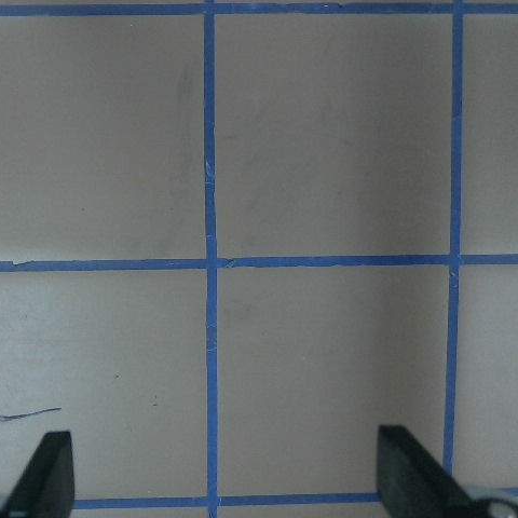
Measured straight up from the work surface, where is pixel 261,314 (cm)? 0 cm
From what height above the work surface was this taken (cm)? 48 cm
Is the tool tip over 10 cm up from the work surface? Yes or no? yes
